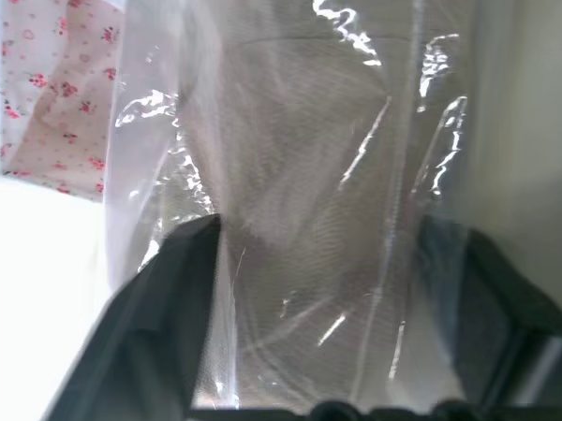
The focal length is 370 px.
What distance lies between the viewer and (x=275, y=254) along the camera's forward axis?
0.314 ft

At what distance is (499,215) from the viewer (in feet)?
0.258

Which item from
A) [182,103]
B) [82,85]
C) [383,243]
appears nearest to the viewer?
[383,243]

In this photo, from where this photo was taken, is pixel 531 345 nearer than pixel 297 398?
Yes

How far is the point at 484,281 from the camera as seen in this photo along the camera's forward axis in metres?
0.071

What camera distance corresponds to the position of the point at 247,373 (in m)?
0.099

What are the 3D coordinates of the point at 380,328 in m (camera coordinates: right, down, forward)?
(0.023, 0.028, 0.086)

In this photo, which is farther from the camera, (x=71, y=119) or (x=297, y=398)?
(x=71, y=119)

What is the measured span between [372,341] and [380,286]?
0.043 ft

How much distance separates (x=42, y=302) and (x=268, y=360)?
1.703ft

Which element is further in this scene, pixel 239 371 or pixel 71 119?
pixel 71 119

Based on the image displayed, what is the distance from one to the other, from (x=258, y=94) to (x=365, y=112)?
28 mm

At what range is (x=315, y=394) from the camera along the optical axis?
90 millimetres

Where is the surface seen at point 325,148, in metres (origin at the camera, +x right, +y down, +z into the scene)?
(0.010, -0.015, 0.086)

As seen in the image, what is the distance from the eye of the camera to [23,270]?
50.0cm

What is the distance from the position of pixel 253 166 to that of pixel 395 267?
0.043 metres

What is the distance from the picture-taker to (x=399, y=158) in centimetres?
8.3

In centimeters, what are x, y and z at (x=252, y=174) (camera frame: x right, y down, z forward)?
(-0.7, -0.9, 9.5)

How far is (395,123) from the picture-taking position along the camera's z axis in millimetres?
82

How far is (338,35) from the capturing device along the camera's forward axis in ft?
0.285

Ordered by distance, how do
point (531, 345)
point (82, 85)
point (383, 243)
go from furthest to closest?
point (82, 85), point (383, 243), point (531, 345)

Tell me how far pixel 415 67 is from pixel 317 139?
0.027m

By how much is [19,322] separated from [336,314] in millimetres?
544
